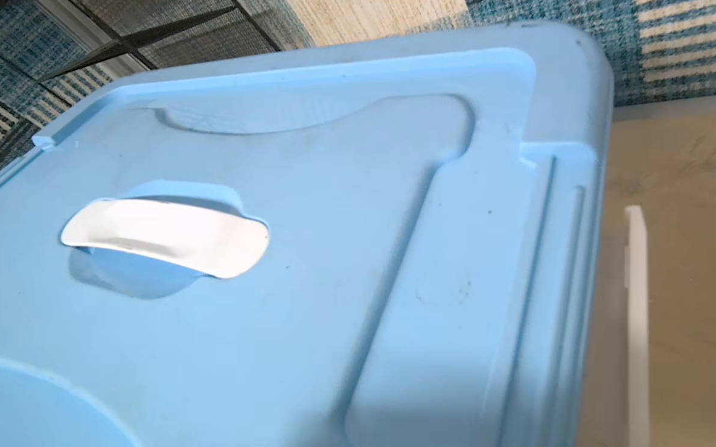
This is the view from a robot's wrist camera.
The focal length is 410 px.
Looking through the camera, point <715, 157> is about 26.3 centimetres away.
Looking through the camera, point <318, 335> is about 12.4 centimetres away.
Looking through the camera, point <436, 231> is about 13.0 centimetres away.
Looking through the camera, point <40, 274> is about 20.5 centimetres away.
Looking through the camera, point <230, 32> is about 59.7 centimetres away.
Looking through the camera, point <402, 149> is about 16.1 centimetres away.
